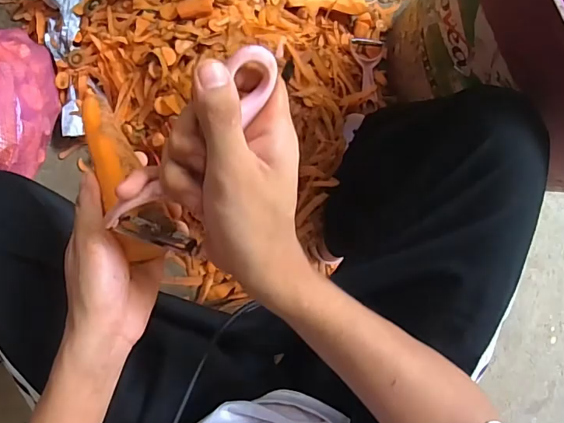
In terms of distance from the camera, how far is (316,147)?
71.1 centimetres

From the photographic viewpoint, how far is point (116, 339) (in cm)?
29.5

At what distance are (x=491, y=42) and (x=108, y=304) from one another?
17.32 inches

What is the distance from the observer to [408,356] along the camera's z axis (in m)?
0.295

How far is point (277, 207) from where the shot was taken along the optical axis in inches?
9.63

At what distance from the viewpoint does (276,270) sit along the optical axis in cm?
25.2

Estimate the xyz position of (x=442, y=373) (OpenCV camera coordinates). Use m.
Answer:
(0.116, 0.102, 0.302)

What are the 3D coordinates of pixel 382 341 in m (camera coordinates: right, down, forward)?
(0.066, 0.077, 0.289)

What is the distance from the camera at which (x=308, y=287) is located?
10.41 inches

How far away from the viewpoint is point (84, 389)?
0.934 ft

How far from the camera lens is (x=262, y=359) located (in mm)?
469

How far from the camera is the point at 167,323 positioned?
15.66 inches

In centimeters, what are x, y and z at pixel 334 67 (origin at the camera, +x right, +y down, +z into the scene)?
(9.8, -23.3, 77.1)
